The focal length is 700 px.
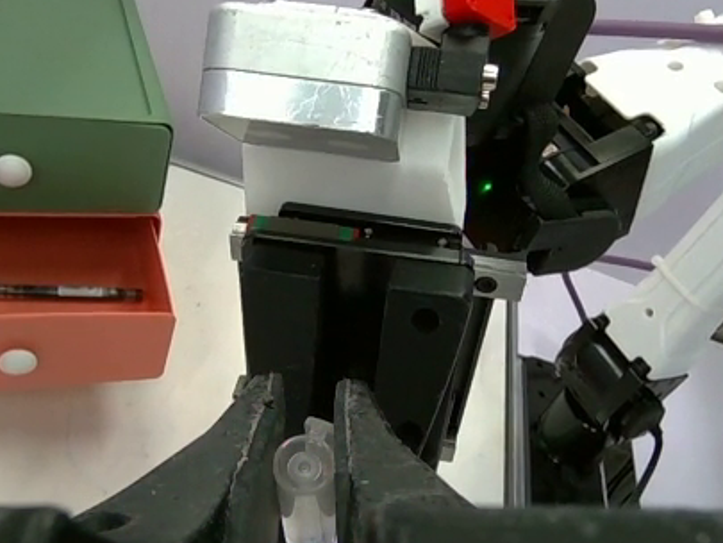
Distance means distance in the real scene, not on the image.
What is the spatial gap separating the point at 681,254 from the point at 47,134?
422 millimetres

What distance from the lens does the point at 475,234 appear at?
0.976 feet

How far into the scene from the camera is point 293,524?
0.451 ft

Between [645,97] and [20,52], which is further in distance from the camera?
[20,52]

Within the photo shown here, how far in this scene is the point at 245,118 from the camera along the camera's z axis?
14.2 centimetres

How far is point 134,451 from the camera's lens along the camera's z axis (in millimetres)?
504

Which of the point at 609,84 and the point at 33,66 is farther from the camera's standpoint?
the point at 33,66

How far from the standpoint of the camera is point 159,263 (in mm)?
461

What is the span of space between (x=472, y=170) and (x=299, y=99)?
0.160m

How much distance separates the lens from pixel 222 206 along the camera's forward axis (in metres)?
0.745

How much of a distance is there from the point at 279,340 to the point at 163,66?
2.202 ft

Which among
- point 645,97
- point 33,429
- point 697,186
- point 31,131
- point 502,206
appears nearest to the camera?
point 502,206

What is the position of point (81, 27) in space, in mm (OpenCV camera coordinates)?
(-194, -168, 485)

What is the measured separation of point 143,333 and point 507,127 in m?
0.263

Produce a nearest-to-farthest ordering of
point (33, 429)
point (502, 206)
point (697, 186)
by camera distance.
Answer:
1. point (502, 206)
2. point (33, 429)
3. point (697, 186)

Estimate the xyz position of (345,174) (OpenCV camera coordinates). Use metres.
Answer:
(-0.004, -0.025, 0.185)

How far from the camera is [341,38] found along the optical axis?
5.55 inches

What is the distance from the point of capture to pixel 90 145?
418 millimetres

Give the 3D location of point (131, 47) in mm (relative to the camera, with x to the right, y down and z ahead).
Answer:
(-158, -154, 485)

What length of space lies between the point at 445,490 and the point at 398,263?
0.095 m

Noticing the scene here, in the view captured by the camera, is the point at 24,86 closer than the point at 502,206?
No

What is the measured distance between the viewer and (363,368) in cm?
19.9

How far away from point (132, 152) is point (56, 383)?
0.151 metres
